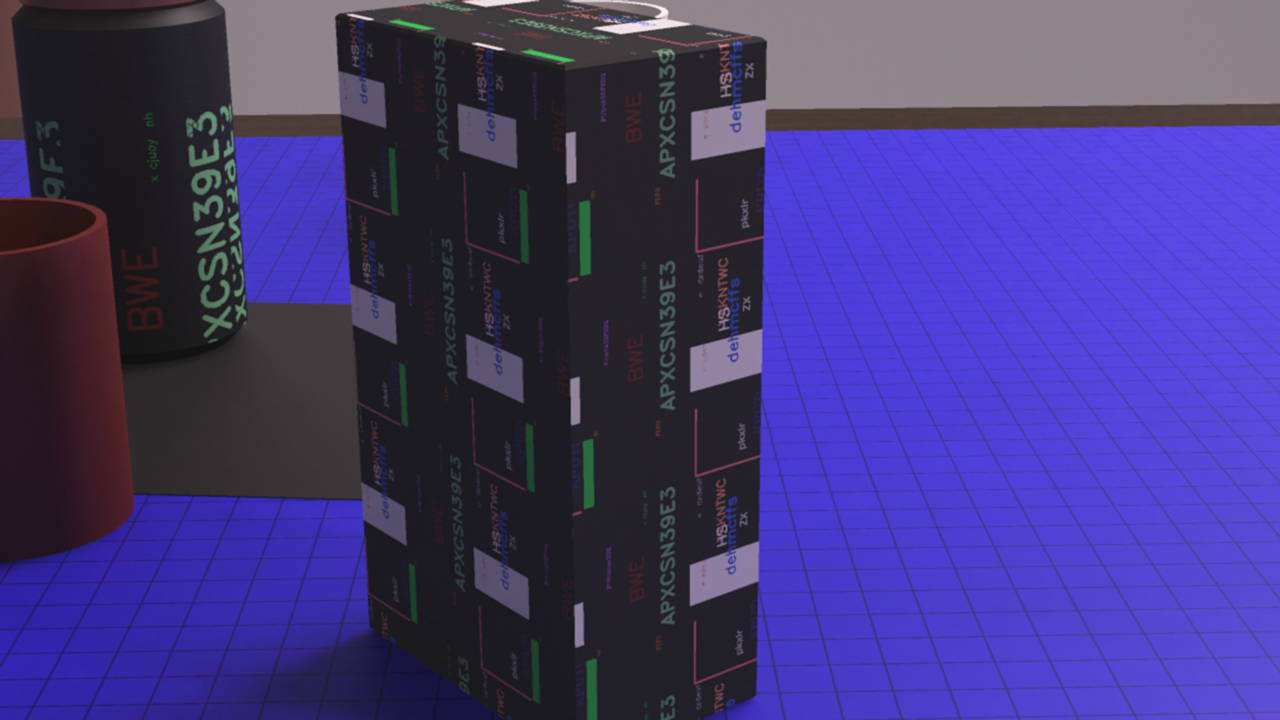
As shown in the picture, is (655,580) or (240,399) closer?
(655,580)

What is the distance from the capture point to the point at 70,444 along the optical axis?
0.569 m

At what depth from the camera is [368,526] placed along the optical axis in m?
0.516

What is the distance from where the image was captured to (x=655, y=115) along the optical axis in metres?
0.421

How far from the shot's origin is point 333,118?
5112 millimetres

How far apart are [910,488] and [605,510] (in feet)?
0.664

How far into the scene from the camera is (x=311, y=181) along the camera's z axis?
1023 mm

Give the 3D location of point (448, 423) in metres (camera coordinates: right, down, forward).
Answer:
(-0.047, 0.016, 0.471)

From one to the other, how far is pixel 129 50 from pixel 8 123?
4.648 m

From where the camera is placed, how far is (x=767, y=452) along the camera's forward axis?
0.650 m

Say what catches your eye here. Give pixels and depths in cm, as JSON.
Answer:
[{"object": "mug", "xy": [59, 381], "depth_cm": 56.2}]

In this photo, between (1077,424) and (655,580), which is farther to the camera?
(1077,424)

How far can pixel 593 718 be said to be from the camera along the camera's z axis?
1.495 feet

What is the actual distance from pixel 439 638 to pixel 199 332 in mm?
282

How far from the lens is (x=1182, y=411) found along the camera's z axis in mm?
686

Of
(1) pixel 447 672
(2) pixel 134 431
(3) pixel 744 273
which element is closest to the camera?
(3) pixel 744 273

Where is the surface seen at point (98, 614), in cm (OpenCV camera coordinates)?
(-15.1, 7.1, 53.7)

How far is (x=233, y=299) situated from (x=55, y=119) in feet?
0.318
